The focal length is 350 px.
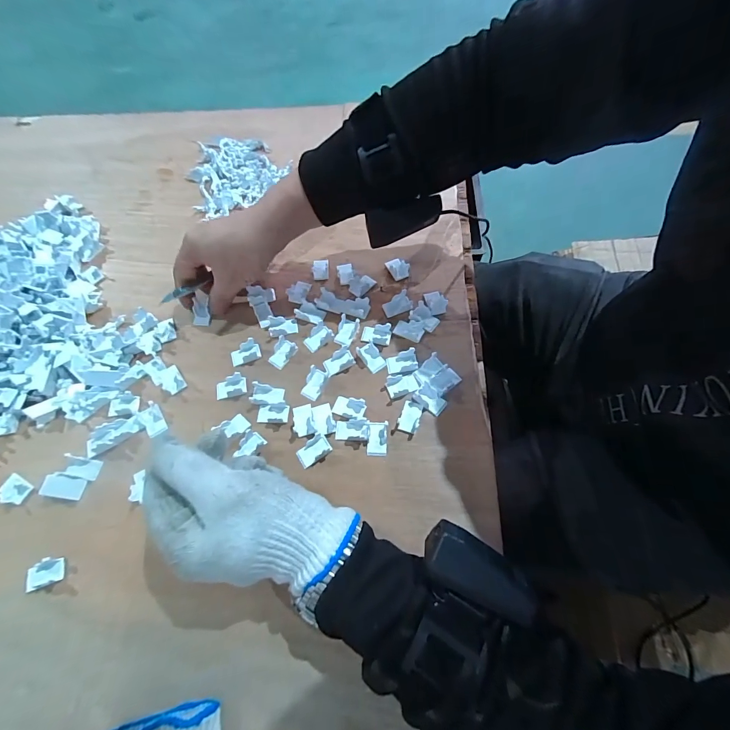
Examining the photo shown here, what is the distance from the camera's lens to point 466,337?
14.55 inches

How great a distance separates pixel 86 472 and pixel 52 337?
0.508 feet

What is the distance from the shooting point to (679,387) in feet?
0.843

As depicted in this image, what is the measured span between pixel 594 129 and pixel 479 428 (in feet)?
0.802

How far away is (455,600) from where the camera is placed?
21.7 cm

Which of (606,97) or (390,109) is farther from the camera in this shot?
(390,109)

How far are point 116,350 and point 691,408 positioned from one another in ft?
1.618

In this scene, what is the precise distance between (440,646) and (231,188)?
0.536 m

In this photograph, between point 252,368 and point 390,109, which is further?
point 252,368

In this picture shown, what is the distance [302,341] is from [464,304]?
0.181 meters

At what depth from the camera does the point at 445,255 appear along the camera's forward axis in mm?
422

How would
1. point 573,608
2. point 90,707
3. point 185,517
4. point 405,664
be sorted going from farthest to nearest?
1. point 573,608
2. point 90,707
3. point 185,517
4. point 405,664

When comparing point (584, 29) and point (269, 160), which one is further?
point (269, 160)

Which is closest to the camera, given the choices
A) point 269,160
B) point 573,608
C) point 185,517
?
point 185,517

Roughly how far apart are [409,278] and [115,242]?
1.257 feet

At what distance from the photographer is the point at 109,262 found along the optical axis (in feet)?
1.446

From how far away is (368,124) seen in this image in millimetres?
294

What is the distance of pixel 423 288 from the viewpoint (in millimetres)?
402

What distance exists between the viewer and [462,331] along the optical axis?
0.375m

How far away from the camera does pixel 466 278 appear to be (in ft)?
1.345

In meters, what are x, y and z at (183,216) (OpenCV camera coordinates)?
(-0.241, -0.198, 0.471)

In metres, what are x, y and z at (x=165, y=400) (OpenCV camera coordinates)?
(-0.200, 0.036, 0.355)

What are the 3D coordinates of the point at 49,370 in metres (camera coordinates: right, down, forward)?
(-0.318, 0.005, 0.357)
